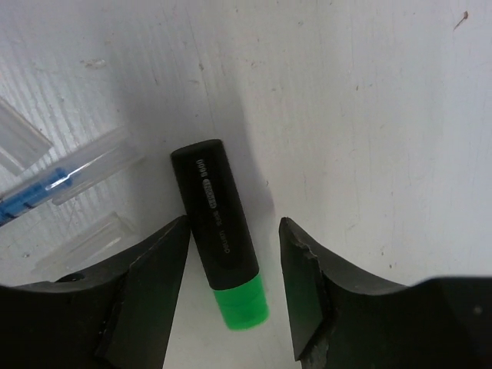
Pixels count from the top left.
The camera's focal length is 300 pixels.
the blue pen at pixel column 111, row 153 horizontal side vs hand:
left
